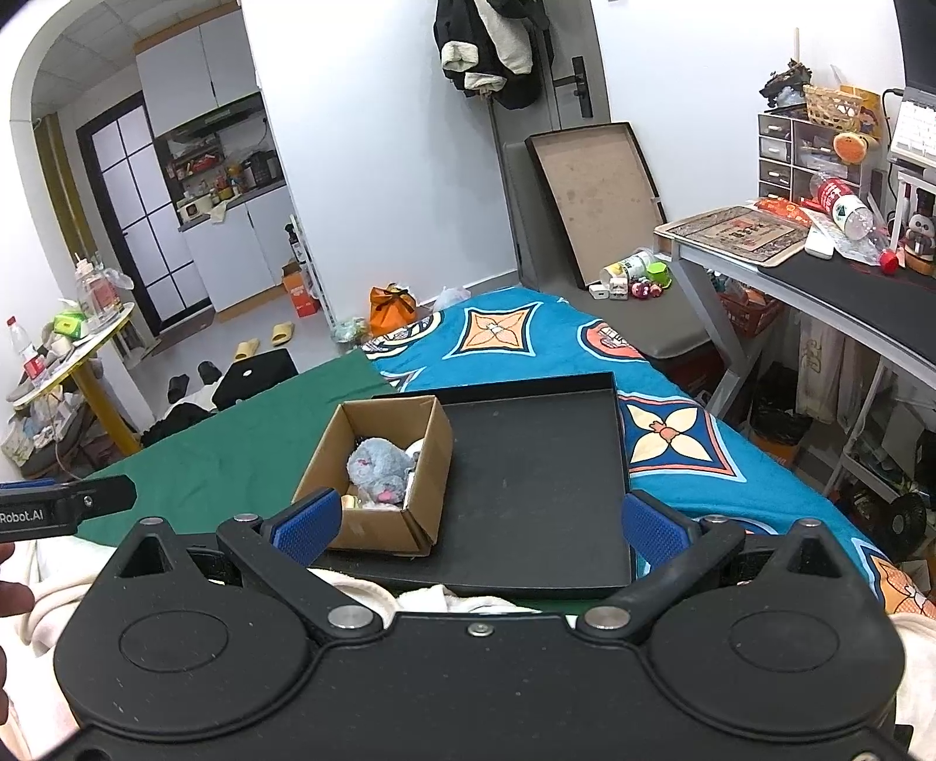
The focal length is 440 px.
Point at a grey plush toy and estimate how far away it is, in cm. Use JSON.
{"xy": [378, 466], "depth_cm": 52.3}
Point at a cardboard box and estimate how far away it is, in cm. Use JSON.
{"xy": [401, 421], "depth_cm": 60.0}
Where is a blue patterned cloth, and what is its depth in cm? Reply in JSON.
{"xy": [687, 458], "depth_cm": 51.2}
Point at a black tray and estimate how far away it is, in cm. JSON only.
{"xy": [537, 474], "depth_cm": 55.1}
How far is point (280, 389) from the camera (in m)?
0.872
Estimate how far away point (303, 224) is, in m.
1.544
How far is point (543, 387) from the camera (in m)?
0.657
